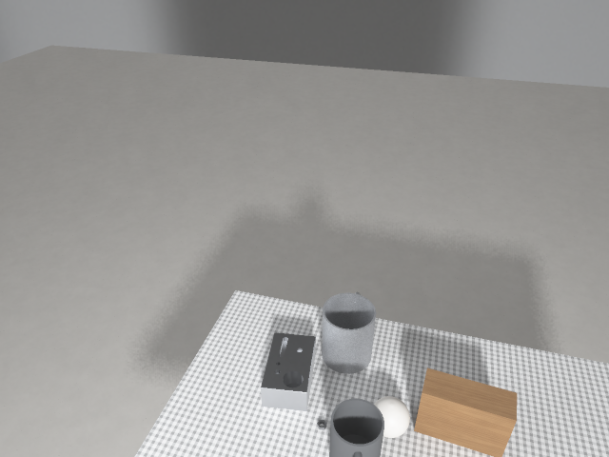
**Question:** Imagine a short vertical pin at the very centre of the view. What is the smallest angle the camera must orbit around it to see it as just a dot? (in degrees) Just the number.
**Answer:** 56

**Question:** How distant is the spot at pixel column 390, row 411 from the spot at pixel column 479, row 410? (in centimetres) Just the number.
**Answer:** 11.9

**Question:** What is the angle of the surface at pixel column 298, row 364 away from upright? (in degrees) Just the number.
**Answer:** 90

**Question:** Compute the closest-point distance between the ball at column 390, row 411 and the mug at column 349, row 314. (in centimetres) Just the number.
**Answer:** 8.1

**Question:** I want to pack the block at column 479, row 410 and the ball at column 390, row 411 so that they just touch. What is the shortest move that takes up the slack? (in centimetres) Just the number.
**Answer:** 0.9

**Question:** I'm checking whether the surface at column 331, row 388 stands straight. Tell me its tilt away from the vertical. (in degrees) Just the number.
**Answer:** 90

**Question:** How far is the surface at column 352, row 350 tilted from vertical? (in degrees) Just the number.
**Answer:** 0

